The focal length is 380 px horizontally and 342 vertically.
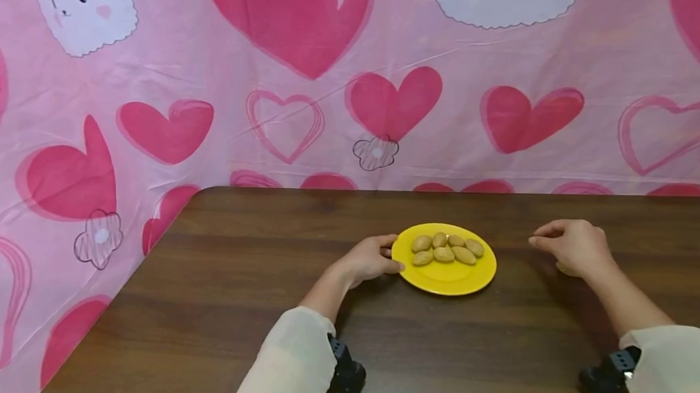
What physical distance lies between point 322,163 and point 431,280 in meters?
0.303

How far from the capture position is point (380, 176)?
717 mm

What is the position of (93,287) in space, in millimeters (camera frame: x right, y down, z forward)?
(-340, 133, 504)

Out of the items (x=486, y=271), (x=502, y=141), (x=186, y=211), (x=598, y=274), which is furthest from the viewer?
(x=186, y=211)

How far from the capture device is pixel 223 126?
2.219ft

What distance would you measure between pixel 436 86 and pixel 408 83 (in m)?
0.045

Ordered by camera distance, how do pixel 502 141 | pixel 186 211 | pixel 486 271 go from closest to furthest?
pixel 486 271, pixel 502 141, pixel 186 211

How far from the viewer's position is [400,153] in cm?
68.0

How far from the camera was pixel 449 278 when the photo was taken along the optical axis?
0.550 meters

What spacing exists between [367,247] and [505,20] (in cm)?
39.5

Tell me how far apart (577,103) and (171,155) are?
2.207ft

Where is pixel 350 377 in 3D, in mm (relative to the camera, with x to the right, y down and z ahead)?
(0, 213, 428)

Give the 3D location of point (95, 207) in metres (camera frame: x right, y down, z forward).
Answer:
(-0.333, 0.015, 0.485)

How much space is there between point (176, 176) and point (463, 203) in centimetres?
53.0

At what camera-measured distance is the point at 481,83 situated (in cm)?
56.6

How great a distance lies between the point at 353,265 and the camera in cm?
49.4

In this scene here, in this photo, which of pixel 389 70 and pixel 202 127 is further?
pixel 202 127

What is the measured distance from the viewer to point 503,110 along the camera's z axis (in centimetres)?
58.4

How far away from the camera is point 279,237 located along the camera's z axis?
0.646 m

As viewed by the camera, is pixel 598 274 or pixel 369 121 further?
pixel 369 121

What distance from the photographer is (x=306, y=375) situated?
0.371 metres

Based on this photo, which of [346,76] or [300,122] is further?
[300,122]

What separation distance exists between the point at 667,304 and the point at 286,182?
0.612 m
